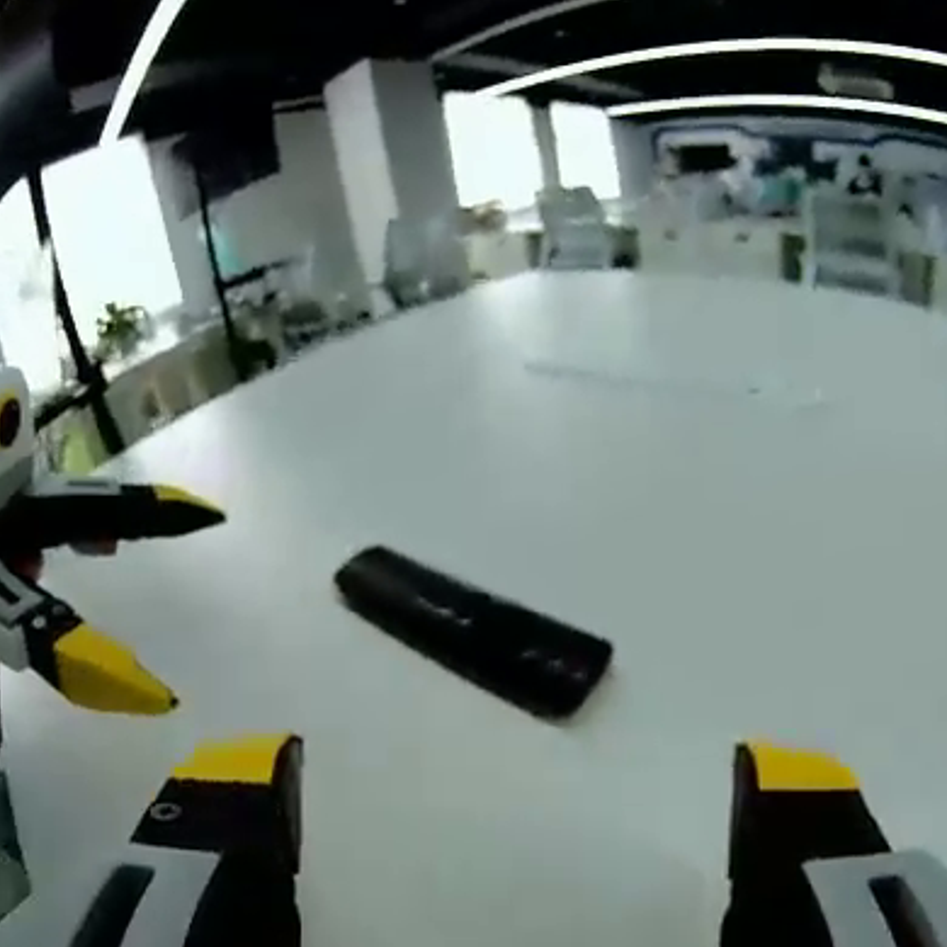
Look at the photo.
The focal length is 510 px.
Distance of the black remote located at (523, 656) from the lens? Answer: About 20 centimetres from the camera.
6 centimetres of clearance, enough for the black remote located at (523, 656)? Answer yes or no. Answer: Yes.
